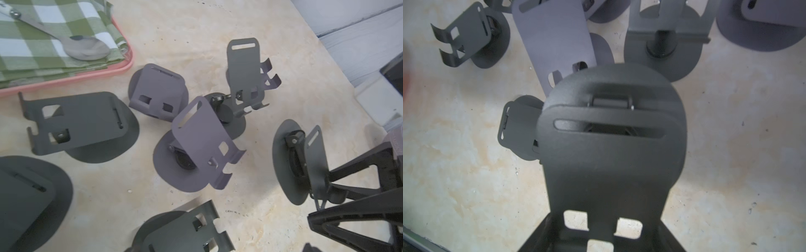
Question: In three-dimensional space, how far apart are the flat dark stand @ (78,122) and the point at (35,132), in millimeters?
Answer: About 41 millimetres

Question: How far back from the lens is the flat dark stand @ (78,122), in millimeters?
Answer: About 203 millimetres

Question: Can you tell how far the upright grey stand @ (243,71) is from the camera, in millimeters?
Answer: About 236 millimetres

Question: what's the real distance the upright grey stand @ (243,71) to the folded purple stand @ (157,94)
In millimeters, please.
Answer: About 115 millimetres

